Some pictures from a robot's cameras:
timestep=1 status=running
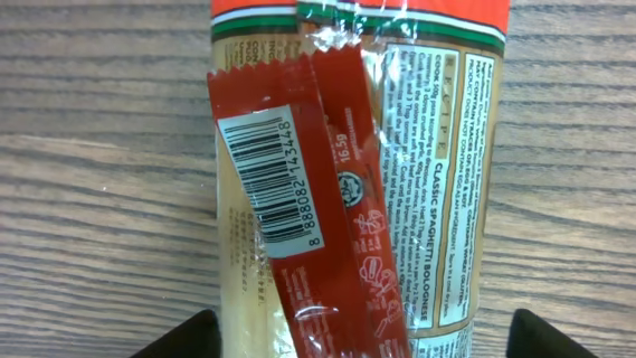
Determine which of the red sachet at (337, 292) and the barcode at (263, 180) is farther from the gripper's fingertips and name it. the barcode
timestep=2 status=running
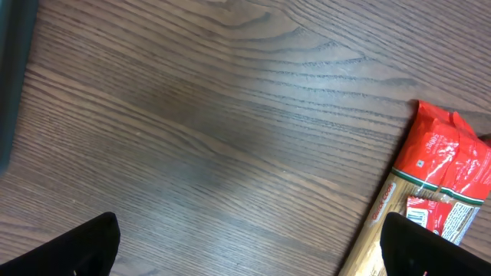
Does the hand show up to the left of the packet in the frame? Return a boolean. true
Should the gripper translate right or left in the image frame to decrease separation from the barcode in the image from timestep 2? right
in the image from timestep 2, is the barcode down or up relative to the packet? down
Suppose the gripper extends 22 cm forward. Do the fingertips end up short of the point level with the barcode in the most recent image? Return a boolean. false
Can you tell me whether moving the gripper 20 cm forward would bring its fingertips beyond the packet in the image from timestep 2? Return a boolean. true
